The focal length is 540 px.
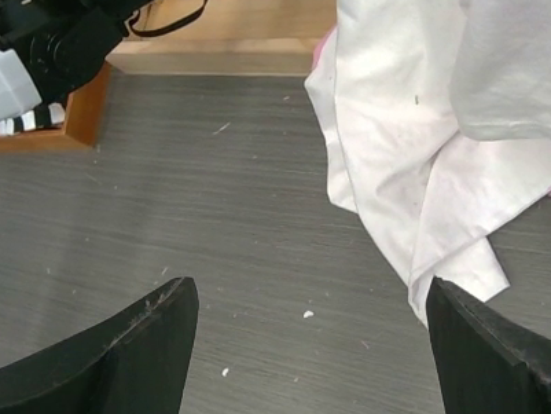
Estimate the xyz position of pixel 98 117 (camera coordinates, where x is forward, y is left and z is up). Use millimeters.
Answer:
(728, 230, 116)

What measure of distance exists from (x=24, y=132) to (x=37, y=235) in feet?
0.44

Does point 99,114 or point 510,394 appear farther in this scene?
point 99,114

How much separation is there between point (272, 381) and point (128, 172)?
0.32 meters

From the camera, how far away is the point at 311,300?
0.53 meters

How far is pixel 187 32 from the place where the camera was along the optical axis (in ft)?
2.27

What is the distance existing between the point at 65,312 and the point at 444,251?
46.4 cm

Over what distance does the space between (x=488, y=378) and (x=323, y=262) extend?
0.43m

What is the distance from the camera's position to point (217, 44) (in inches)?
23.58

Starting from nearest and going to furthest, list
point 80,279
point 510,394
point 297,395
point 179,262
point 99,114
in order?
point 510,394 → point 297,395 → point 179,262 → point 80,279 → point 99,114

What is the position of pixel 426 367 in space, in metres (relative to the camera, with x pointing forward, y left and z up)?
(0.457, -0.132, -0.140)

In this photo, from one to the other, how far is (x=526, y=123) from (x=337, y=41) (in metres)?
0.22

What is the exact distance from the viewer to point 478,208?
1.488ft

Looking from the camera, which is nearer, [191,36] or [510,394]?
[510,394]

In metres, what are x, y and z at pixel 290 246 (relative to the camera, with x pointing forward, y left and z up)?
(0.551, -0.016, -0.041)

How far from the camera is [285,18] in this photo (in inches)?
24.63

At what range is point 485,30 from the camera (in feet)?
0.77

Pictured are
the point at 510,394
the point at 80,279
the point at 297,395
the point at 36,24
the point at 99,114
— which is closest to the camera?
the point at 510,394

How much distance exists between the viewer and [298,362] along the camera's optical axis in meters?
0.51

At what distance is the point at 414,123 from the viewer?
1.562 feet

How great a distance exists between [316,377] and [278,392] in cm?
4.2

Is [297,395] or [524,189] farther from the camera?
[297,395]

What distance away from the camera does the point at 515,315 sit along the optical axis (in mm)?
435
